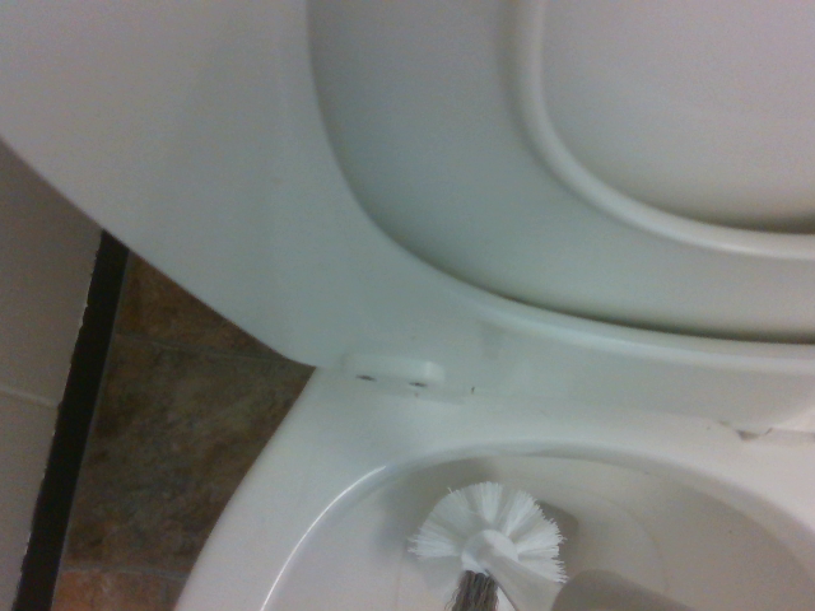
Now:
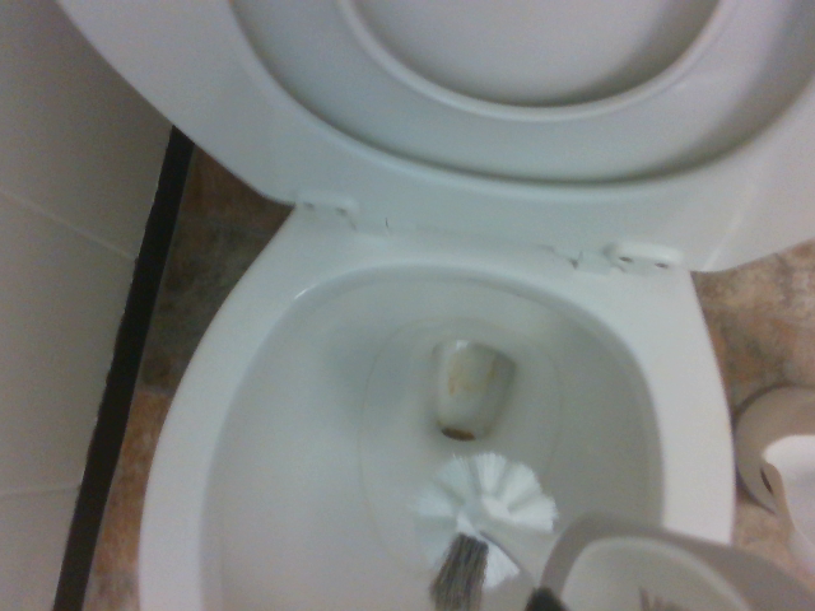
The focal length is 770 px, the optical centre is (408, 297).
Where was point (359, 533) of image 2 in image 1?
out of view
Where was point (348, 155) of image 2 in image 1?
[437, 313]
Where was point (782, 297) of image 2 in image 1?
out of view
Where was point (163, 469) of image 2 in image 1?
out of view
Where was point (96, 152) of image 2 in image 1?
[3, 272]
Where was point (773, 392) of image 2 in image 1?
out of view
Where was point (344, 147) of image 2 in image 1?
[436, 302]
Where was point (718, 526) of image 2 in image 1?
out of view
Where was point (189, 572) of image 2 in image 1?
out of view
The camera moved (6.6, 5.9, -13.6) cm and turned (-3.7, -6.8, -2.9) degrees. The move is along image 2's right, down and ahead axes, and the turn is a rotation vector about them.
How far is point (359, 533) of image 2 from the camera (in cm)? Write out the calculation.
In image 1: out of view, so can't triangulate
Depth ≈ 59.5 cm
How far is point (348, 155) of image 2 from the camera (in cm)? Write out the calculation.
In image 1: (437, 313)
Lens distortion: small
With the camera's turn undone = (437, 313) rotated by (3.7, 6.8, 2.9) degrees = (530, 267)
Disparity in x = 530 − 348 = 182 px
Pixels from centre = 530 − 408 = 122 px
Depth = (focal length × move right − pixels from centre × move ahead) ÷ disparity = (770 × 6.6 − 122 × (-13.6)) ÷ 182 = (5082 − (-1659.2)) ÷ 182 = 6741.2 ÷ 182 = 37.0 cm
